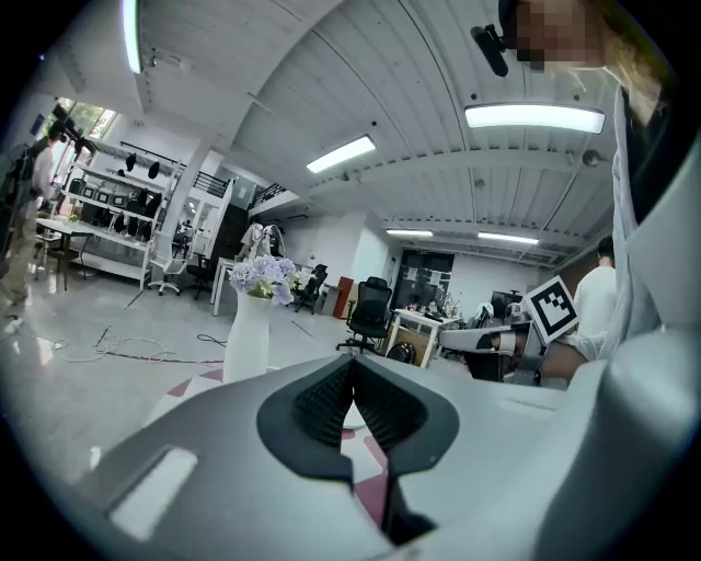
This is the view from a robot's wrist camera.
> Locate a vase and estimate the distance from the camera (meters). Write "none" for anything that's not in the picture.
<249, 330>, 0.26 metres
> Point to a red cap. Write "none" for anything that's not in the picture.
none
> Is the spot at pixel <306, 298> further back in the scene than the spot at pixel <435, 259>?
no
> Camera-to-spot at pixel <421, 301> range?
about 2.63 metres
